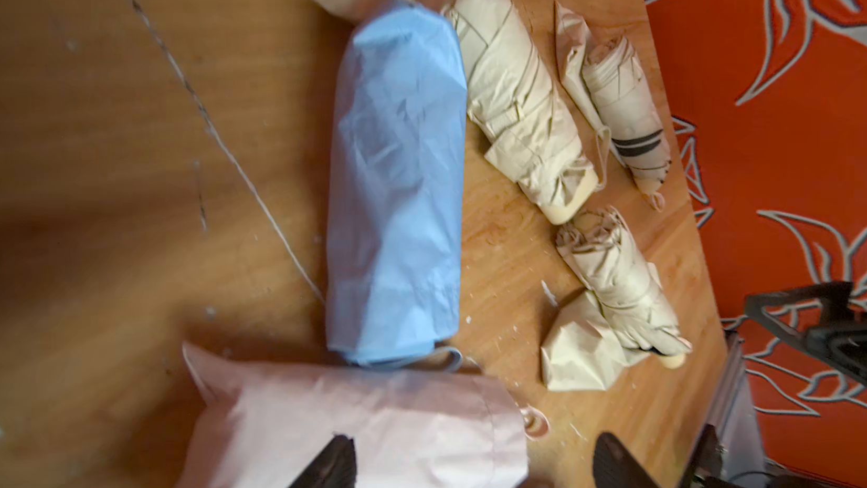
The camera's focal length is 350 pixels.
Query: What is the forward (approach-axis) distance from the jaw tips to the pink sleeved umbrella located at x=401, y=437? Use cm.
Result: 4.6 cm
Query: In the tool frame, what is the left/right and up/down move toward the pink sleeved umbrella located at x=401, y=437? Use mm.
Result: 33 mm to the left; 56 mm down
